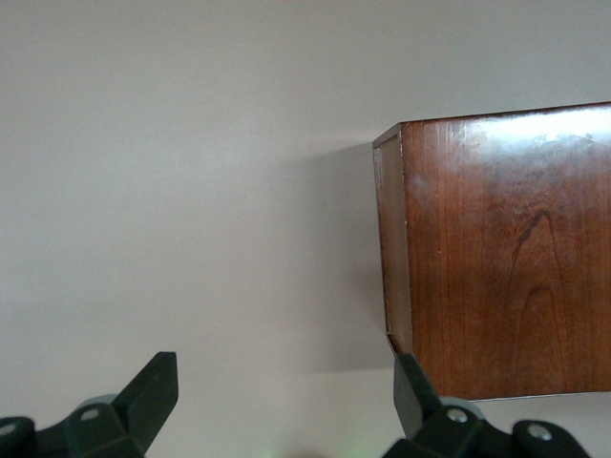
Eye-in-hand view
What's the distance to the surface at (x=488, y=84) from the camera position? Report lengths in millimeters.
602
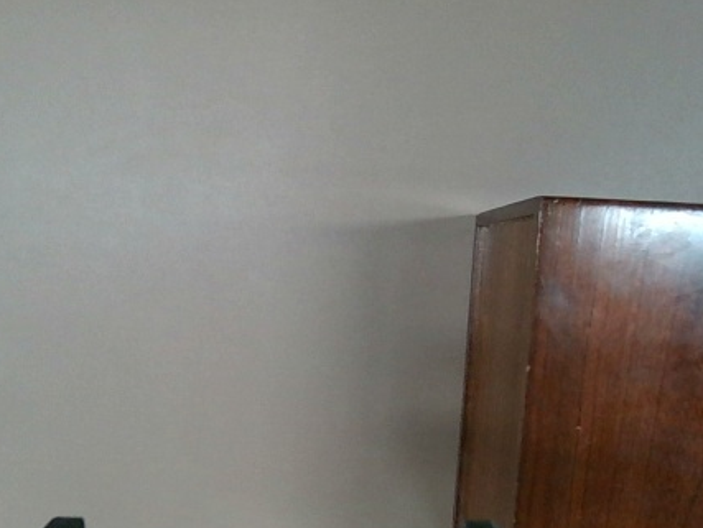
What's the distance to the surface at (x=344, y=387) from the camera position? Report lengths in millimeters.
635
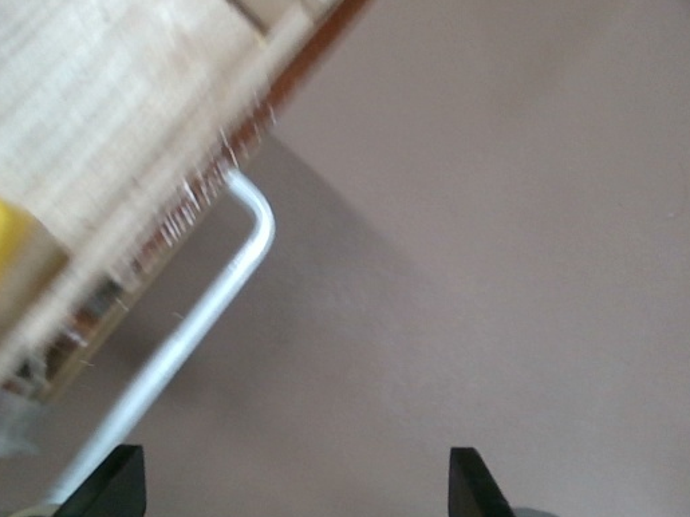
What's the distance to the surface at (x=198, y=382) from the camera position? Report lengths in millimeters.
336
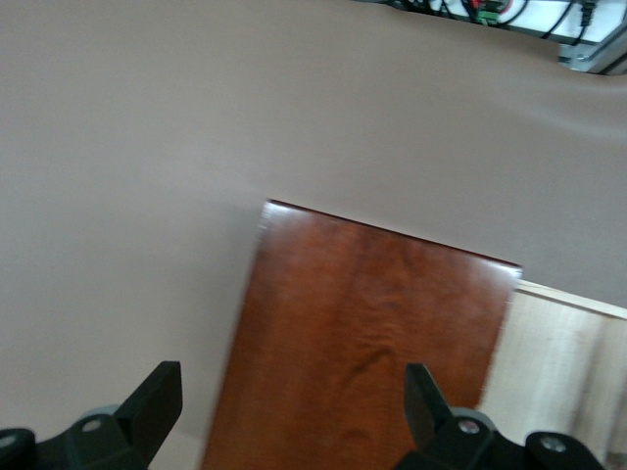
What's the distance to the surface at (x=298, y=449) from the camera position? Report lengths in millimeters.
385
